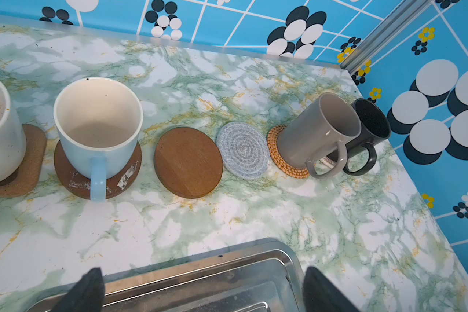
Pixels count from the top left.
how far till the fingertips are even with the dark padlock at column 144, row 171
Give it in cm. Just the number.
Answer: not in frame
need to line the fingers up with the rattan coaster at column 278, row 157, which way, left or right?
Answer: right
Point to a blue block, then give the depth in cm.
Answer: not in this picture
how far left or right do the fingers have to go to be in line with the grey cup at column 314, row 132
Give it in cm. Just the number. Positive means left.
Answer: -17.8
